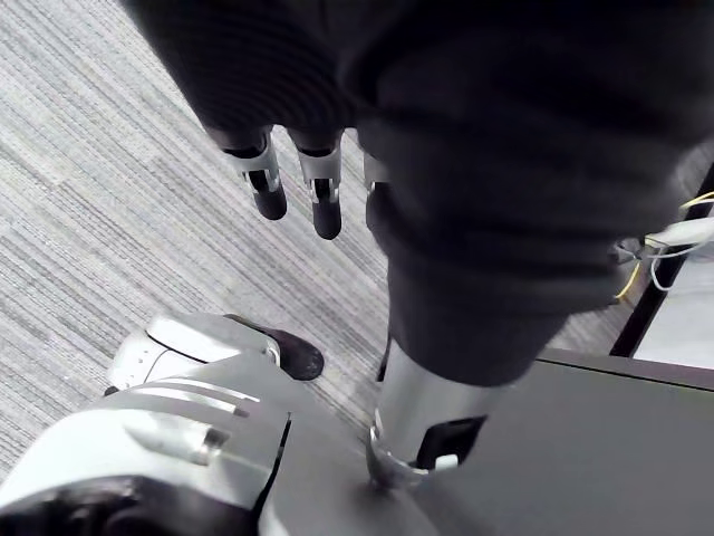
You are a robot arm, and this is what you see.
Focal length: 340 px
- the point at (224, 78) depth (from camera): 79 mm
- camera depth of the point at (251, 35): 65 mm
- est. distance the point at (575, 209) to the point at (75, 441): 127 mm
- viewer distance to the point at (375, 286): 643 mm
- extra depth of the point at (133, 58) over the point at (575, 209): 479 mm
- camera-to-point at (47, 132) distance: 496 mm
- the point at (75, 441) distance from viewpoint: 88 mm
